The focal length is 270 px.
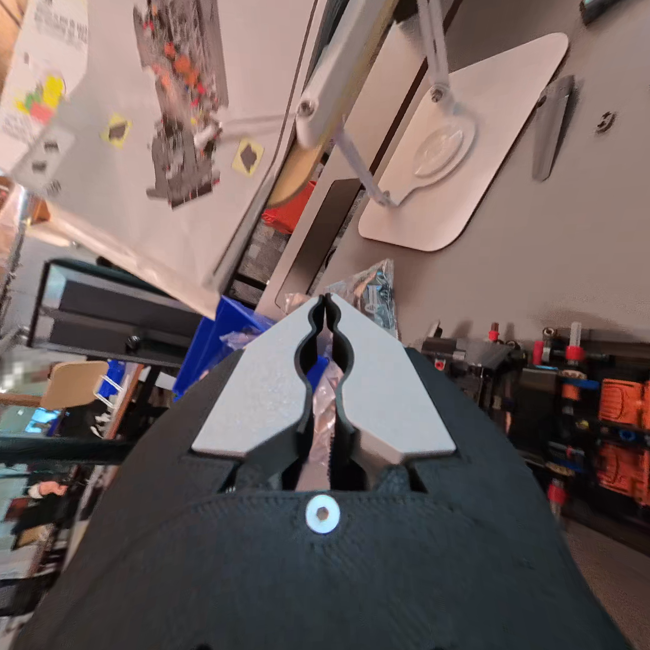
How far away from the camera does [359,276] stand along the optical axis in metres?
0.343

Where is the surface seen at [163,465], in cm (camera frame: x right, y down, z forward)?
(-3.6, 3.1, 6.0)

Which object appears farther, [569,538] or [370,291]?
[370,291]

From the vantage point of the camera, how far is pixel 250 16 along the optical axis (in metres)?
0.184

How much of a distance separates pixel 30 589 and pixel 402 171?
548.3 cm

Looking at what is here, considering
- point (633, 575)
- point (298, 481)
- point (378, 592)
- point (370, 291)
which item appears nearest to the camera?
point (378, 592)

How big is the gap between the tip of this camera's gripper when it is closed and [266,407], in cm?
8.8

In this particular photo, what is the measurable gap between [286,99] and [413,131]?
24.8cm

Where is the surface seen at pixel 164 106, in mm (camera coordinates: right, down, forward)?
(-129, -175, 219)

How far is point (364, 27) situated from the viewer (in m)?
0.187

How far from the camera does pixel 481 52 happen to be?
323 mm

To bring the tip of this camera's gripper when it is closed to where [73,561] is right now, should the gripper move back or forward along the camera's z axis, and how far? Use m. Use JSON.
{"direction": "back", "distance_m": 0.105}

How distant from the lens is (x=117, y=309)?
0.536 m

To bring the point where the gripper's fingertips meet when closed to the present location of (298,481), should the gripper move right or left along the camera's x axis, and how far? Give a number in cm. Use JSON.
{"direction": "left", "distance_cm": 3.3}

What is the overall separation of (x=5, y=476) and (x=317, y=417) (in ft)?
23.160

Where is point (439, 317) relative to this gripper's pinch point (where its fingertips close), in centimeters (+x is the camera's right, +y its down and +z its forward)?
(11.1, 0.8, 11.2)

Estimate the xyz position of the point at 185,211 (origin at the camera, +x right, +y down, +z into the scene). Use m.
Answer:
(-0.115, -0.093, 0.224)

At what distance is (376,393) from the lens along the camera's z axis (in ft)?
0.257

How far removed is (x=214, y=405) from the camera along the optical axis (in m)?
0.074

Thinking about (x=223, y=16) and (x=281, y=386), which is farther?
(x=223, y=16)

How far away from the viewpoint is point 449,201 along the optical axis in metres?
0.292

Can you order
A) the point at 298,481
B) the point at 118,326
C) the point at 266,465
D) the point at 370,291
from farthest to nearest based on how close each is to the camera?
1. the point at 118,326
2. the point at 298,481
3. the point at 370,291
4. the point at 266,465

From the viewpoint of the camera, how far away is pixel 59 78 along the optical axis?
0.800 feet

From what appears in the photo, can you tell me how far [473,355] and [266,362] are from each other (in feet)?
0.482

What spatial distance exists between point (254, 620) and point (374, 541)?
0.020m

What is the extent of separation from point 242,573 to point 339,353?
0.230 ft

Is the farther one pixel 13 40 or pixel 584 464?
pixel 13 40
